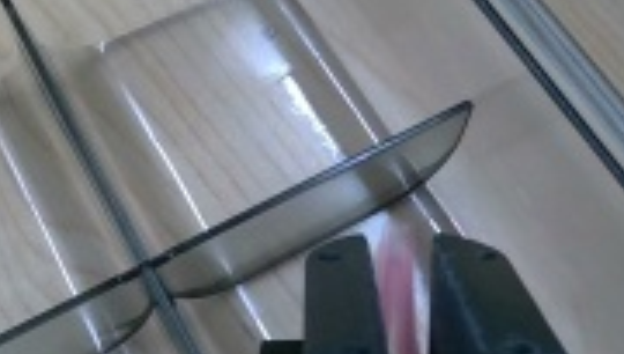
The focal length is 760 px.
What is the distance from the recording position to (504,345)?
2.89 inches

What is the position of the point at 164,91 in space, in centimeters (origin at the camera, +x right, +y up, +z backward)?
(-3.0, 1.7, -15.7)

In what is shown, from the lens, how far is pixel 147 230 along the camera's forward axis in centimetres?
14.3

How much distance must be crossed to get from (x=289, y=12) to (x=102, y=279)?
2.73 inches

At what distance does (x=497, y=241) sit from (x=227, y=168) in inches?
2.14

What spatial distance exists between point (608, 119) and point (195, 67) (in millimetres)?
87

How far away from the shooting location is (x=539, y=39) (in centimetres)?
16.2

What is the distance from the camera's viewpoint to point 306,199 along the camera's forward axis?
4.87 inches

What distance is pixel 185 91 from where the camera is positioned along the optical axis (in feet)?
0.515

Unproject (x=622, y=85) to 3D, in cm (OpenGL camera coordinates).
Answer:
(6.7, 2.0, -16.4)

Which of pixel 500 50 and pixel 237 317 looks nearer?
pixel 237 317

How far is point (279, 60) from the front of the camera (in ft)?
0.528

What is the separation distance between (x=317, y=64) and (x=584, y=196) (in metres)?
0.061

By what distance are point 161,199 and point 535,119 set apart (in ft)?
0.256

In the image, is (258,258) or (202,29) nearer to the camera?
(258,258)

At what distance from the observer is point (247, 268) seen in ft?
0.441

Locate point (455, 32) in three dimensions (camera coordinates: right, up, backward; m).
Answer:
(0.031, 0.031, -0.166)

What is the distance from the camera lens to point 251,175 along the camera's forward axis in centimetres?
14.9

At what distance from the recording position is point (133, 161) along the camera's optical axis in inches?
5.89

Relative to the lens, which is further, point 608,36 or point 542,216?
point 608,36
